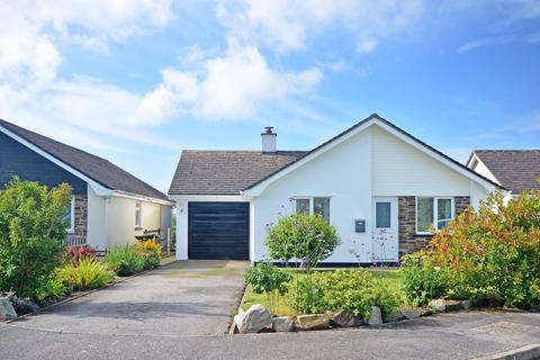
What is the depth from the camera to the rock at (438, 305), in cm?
998.4
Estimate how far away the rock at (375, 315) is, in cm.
887.5
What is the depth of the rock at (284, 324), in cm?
841.4
